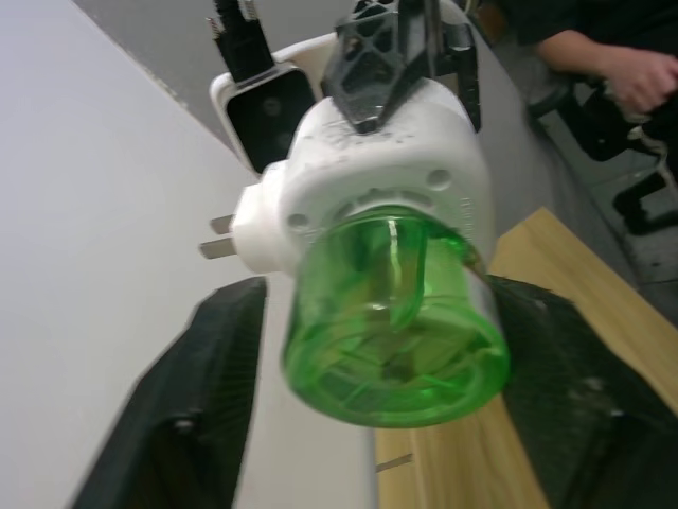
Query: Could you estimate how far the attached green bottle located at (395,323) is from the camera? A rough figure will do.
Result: 0.07 m
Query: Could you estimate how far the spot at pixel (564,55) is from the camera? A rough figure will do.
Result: 0.83 m
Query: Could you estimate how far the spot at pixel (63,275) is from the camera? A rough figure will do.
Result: 0.33 m
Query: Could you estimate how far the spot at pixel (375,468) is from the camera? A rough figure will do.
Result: 0.45 m
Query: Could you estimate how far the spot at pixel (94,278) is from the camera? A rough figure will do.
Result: 0.35 m
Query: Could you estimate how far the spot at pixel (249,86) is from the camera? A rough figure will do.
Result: 0.18 m
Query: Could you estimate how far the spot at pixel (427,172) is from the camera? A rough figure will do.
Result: 0.09 m
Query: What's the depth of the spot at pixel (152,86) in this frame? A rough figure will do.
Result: 0.67 m
